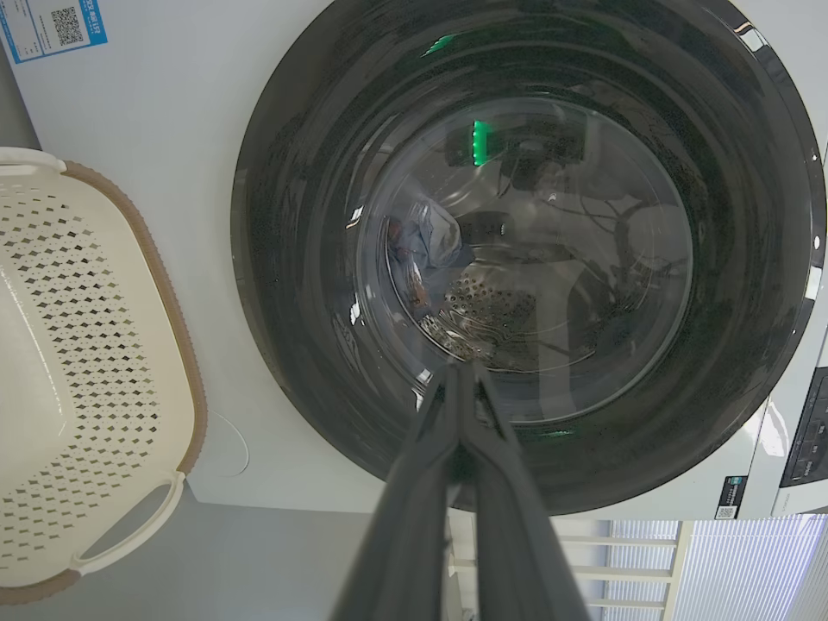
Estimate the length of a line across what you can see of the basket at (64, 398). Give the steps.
True size ≈ 29.6 cm
Edges: (64, 162), (64, 588)
Size in pixels = 588 - 162 = 426 px
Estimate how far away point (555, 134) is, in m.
0.326
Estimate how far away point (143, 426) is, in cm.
39.3
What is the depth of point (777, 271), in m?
0.291
